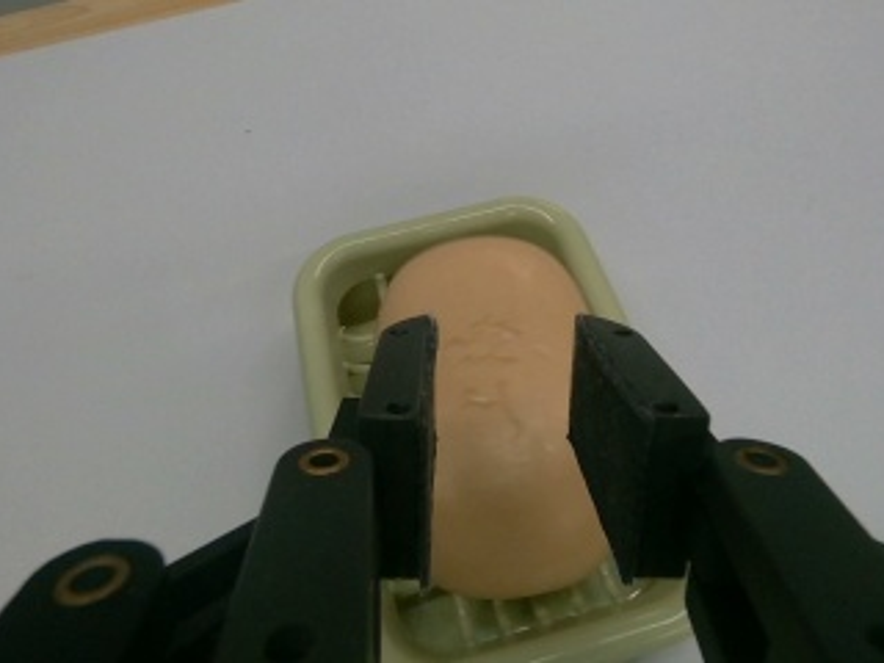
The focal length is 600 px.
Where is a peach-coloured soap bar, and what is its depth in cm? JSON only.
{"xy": [517, 537], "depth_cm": 13.1}
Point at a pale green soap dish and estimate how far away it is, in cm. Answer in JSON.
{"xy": [603, 620], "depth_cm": 13.2}
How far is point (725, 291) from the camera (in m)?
0.197
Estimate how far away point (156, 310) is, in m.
0.205
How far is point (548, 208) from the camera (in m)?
0.178
